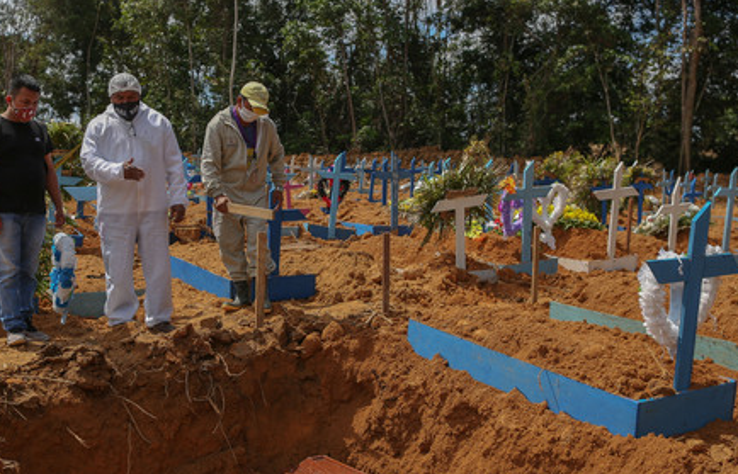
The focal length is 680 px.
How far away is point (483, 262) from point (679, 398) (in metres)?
4.37

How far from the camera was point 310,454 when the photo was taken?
436 cm

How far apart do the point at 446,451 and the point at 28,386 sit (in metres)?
2.39

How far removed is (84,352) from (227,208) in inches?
66.2

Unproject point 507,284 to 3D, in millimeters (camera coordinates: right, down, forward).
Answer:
(1382, 490, 7115)

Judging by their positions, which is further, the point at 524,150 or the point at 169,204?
the point at 524,150

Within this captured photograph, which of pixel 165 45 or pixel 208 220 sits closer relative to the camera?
pixel 208 220

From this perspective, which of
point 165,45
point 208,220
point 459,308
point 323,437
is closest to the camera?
point 323,437

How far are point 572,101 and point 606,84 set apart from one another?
204cm

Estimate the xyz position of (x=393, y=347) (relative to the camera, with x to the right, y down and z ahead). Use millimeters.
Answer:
(155, 736, 4545)

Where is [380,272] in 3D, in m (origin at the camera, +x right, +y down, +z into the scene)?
(0.09, 0.35, 6.70)

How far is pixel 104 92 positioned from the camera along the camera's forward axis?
99.5 ft

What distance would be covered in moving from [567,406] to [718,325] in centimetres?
217

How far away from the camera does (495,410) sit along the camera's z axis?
380 centimetres

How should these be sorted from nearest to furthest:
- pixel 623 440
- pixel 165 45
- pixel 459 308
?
pixel 623 440 → pixel 459 308 → pixel 165 45

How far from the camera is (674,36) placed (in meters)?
25.0

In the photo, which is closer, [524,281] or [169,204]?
[169,204]

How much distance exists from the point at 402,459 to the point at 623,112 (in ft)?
81.7

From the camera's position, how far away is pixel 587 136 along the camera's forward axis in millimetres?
27832

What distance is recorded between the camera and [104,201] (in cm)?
459

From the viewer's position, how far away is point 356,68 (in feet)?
95.8

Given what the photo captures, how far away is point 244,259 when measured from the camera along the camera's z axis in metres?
5.64

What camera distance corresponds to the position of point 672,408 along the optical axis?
3392 mm
